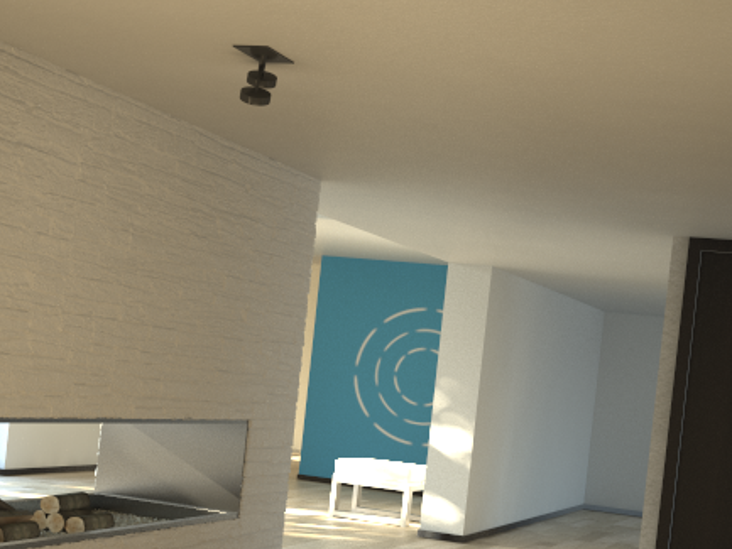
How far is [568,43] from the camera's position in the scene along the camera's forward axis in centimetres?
358

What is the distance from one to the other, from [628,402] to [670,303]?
24.2 feet

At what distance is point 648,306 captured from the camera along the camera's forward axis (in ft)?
43.5

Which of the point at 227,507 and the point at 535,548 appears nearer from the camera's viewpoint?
the point at 227,507

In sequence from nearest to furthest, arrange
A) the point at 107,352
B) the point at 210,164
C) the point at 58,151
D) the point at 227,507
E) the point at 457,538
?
1. the point at 58,151
2. the point at 107,352
3. the point at 210,164
4. the point at 227,507
5. the point at 457,538

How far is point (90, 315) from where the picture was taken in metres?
4.85

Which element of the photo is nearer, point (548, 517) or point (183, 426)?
point (183, 426)

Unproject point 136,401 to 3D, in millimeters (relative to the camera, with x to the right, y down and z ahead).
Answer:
(-802, 442, 5190)

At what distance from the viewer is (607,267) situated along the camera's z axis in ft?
31.7

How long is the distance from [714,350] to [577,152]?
2505 millimetres

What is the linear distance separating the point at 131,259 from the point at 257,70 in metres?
1.07

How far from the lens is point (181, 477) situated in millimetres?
6227

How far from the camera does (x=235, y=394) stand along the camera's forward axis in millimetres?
5989

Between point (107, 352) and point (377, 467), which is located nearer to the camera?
point (107, 352)

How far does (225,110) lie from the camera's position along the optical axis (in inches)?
199

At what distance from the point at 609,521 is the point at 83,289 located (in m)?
9.61

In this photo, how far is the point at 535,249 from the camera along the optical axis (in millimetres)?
8912

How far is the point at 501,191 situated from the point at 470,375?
4.21m

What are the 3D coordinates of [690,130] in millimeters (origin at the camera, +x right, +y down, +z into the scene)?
(968, -425, 4551)

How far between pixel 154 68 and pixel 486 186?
2203 millimetres

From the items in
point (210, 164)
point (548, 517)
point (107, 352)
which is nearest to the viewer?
point (107, 352)

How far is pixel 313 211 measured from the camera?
665 centimetres

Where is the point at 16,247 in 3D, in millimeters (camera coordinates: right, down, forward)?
(-1030, -79, 4400)
